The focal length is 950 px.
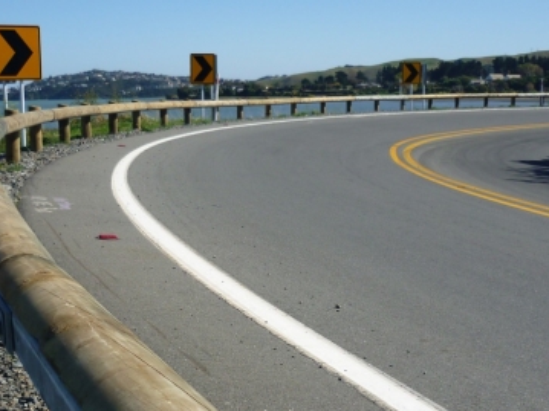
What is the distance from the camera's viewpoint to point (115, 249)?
307 inches

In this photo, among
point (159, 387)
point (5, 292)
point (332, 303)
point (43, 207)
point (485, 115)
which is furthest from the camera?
point (485, 115)

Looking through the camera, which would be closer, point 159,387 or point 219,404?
point 159,387

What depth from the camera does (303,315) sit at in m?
6.00

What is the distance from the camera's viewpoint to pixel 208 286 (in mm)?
6710

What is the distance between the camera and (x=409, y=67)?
137 ft

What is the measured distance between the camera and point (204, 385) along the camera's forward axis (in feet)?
15.4

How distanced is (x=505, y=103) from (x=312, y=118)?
80.8 ft

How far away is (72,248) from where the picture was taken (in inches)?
306

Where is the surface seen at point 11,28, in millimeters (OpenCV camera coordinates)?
(-4194, -2829, 15073)

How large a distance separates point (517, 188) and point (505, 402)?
9564 mm

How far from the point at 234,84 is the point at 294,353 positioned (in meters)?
39.8

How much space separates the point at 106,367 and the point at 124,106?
18920 millimetres

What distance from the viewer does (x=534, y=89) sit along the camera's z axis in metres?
55.5

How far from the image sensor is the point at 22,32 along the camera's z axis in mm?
15281

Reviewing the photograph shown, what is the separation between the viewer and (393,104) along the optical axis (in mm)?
46953

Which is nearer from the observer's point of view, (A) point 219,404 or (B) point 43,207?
(A) point 219,404

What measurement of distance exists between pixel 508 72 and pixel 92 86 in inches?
2027

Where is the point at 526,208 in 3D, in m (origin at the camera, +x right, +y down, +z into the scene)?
(2.97, 0.04, 11.39)

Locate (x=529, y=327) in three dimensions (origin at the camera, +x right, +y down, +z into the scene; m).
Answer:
(1.55, 0.75, 5.88)

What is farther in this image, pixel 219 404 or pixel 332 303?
pixel 332 303

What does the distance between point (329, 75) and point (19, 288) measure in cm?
6429

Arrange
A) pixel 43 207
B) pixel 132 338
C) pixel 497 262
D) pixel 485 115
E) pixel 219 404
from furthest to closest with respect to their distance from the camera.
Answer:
pixel 485 115 → pixel 43 207 → pixel 497 262 → pixel 219 404 → pixel 132 338
